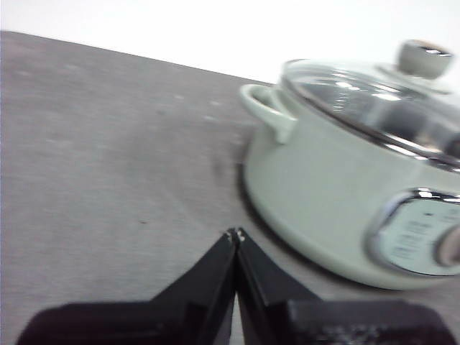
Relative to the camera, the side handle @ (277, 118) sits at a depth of 269 mm.
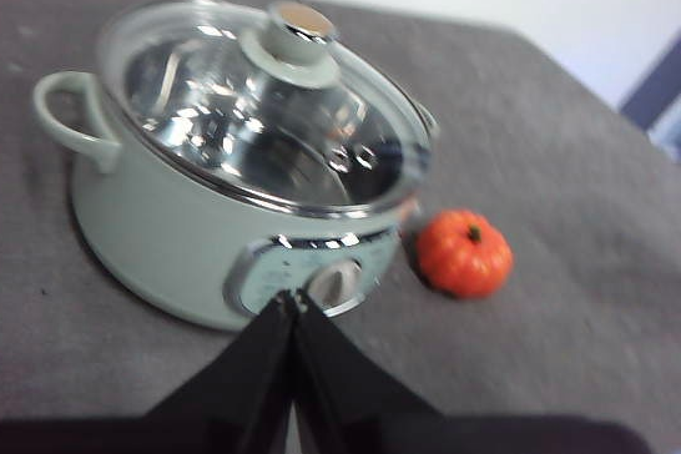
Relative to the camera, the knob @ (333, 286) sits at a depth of 351 mm.
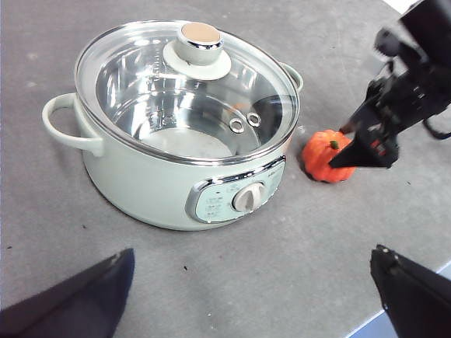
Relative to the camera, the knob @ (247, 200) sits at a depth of 381 mm.
